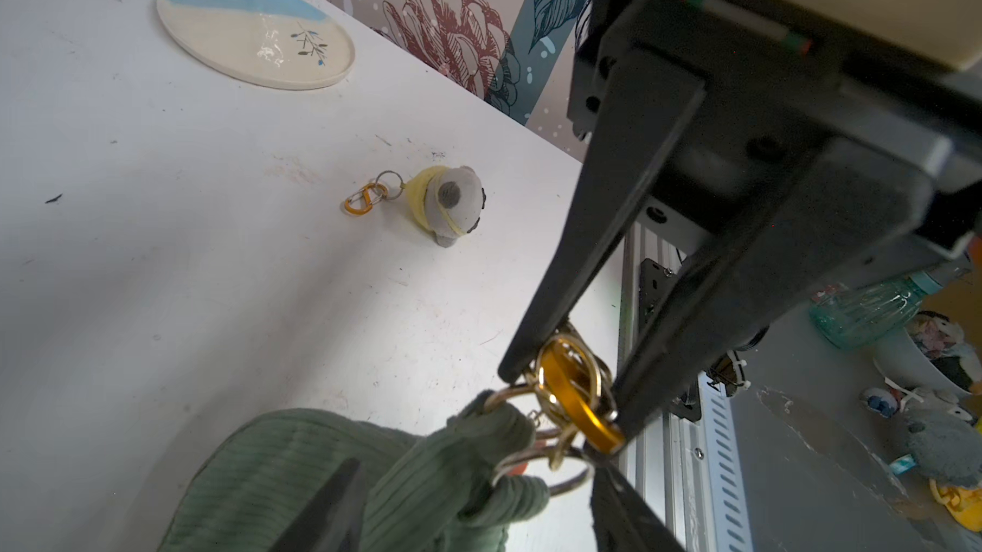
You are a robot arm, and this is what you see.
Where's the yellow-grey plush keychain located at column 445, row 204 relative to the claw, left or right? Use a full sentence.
From the hand's current position, the yellow-grey plush keychain located at column 445, row 204 is to the left.
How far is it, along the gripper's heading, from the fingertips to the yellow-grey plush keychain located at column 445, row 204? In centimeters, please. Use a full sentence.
Along the tool axis, the yellow-grey plush keychain located at column 445, row 204 sits beyond the tool tip by 26.0 cm.
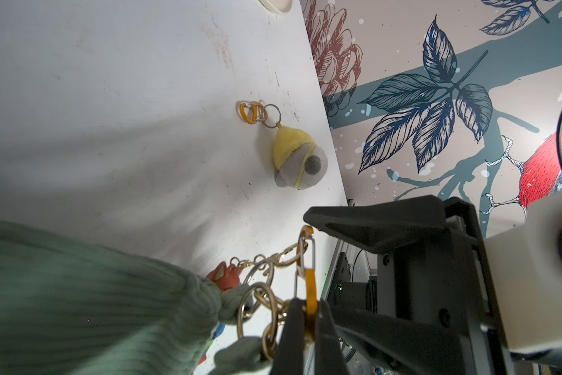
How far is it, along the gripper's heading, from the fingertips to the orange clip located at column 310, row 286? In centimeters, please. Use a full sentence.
Along the tool axis, the orange clip located at column 310, row 286 sits beyond the tool tip by 1.0 cm.
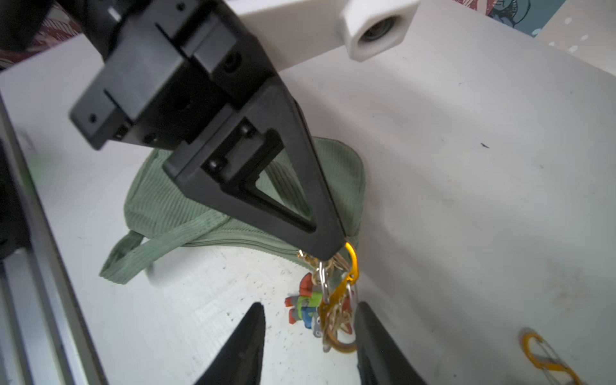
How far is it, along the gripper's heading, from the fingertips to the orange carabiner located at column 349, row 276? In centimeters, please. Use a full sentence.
Along the tool axis, the orange carabiner located at column 349, row 276 sits beyond the tool tip by 2.2 cm.
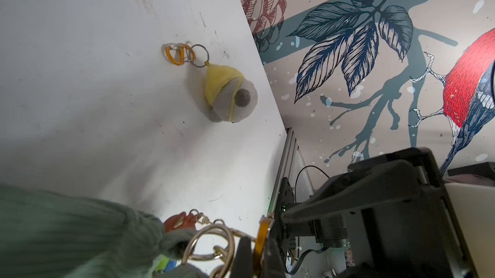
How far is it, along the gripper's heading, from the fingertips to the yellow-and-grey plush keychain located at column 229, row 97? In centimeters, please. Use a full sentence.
Along the tool axis, the yellow-and-grey plush keychain located at column 229, row 97 sits beyond the tool tip by 19.4 cm.
